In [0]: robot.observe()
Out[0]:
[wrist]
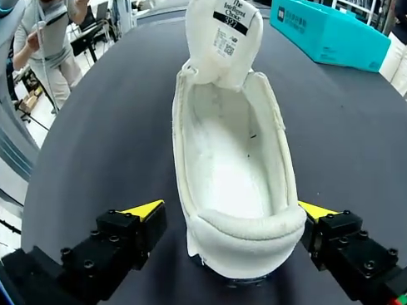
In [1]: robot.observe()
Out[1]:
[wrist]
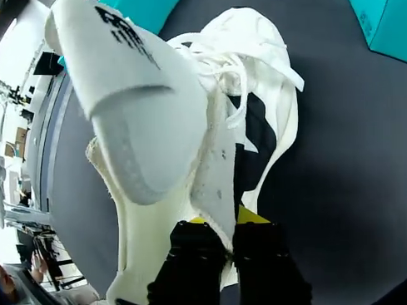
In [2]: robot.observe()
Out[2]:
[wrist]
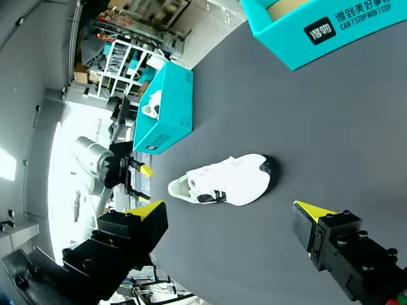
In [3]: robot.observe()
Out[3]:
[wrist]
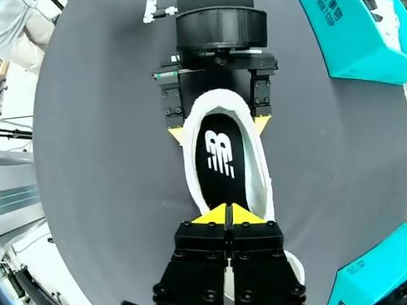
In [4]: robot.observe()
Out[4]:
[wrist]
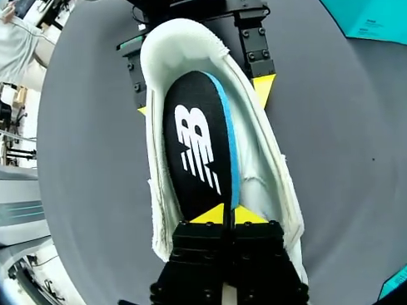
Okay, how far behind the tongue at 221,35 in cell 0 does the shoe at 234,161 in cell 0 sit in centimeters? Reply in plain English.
Taking the tongue at 221,35 in cell 0 as the reference, the shoe at 234,161 in cell 0 is farther away by 4.5 centimetres.
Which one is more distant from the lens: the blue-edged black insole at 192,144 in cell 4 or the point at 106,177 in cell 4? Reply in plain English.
Comparing the point at 106,177 in cell 4 and the blue-edged black insole at 192,144 in cell 4, the more distant object is the point at 106,177 in cell 4.
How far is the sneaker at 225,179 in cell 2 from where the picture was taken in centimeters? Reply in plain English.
The range from the camera to the sneaker at 225,179 in cell 2 is 35.6 centimetres.
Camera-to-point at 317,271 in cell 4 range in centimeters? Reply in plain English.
The point at 317,271 in cell 4 is at a depth of 14.4 centimetres.
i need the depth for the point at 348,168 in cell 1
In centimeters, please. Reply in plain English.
Looking through the camera, the point at 348,168 in cell 1 is about 14.5 centimetres away.
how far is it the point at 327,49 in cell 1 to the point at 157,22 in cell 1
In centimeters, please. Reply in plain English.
Measured point to point, the point at 327,49 in cell 1 and the point at 157,22 in cell 1 are 35.6 centimetres apart.
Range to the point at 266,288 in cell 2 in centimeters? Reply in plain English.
The camera is separated from the point at 266,288 in cell 2 by 31.0 centimetres.
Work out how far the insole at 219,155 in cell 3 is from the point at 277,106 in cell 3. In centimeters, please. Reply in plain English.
The insole at 219,155 in cell 3 and the point at 277,106 in cell 3 are 12.0 centimetres apart.
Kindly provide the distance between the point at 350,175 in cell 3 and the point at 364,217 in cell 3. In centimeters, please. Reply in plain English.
Measured point to point, the point at 350,175 in cell 3 and the point at 364,217 in cell 3 are 11.8 centimetres apart.
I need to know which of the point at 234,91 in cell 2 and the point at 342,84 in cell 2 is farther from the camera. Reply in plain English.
Comparing how far the point at 234,91 in cell 2 and the point at 342,84 in cell 2 are from the camera, the farther is the point at 234,91 in cell 2.
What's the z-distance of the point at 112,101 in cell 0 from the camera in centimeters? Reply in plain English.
The point at 112,101 in cell 0 lies at roughly 30.2 centimetres from the camera.
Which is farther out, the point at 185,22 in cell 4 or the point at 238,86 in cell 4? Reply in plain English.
Of the two, the point at 185,22 in cell 4 and the point at 238,86 in cell 4, the farther is the point at 238,86 in cell 4.
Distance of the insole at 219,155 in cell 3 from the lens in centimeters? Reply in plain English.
From where the picture was taken, the insole at 219,155 in cell 3 is about 20.6 centimetres away.
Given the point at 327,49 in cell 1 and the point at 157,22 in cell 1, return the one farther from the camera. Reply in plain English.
Of the pair the point at 327,49 in cell 1 and the point at 157,22 in cell 1, the one farther out is the point at 157,22 in cell 1.
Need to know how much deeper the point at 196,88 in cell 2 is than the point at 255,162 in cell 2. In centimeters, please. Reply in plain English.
Along the optical axis, the point at 196,88 in cell 2 is offset behind the point at 255,162 in cell 2 by 35.8 centimetres.
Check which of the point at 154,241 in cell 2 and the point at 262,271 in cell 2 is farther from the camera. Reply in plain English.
In terms of distance to the camera, between the point at 154,241 in cell 2 and the point at 262,271 in cell 2 the larger belongs to the point at 262,271 in cell 2.
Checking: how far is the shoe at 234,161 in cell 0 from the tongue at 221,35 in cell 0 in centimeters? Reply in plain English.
The real-world distance between the shoe at 234,161 in cell 0 and the tongue at 221,35 in cell 0 is approximately 11.8 centimetres.
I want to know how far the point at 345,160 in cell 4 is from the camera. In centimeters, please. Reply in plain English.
The depth of the point at 345,160 in cell 4 is 14.5 centimetres.
